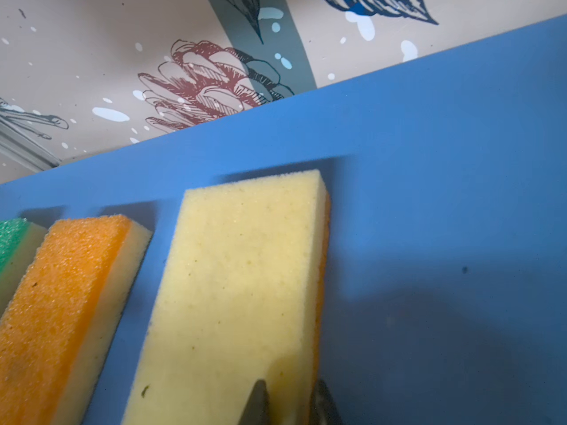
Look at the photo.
Question: Which side edge of the image, right or left, would the orange sponge at <49, 331> reach if pushed sideways along the longest route out?
Answer: Right

Question: Seen from the camera, does reaching the tan sponge at <234, 308> from its right put the hand between the orange sponge at <49, 331> and the tan sponge at <234, 308>?
Answer: No

